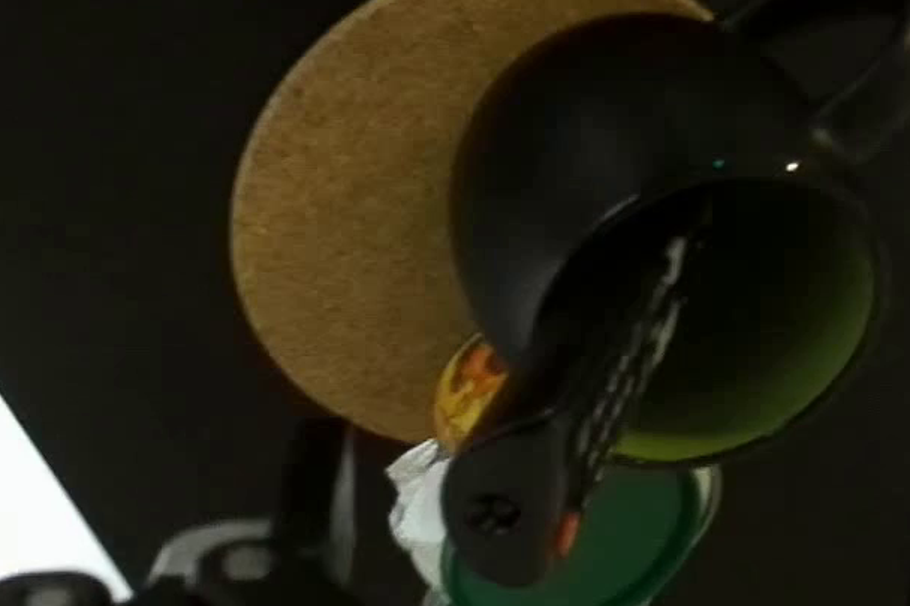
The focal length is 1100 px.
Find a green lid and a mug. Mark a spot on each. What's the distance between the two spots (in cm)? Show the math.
Green lid: pixel (641, 524), depth ≈ 35.5 cm
Mug: pixel (647, 117), depth ≈ 25.3 cm
Difference in the image plane ≈ 11.3 cm
Depth difference = 35.5 − 25.3 = 10.2 cm
Straight-line distance = √(difference in the image plane² + depth difference²) = √(11.3² + 10.2²) = 15.2 cm
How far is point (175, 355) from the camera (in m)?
0.38
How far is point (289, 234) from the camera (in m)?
0.35
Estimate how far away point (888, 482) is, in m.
0.47
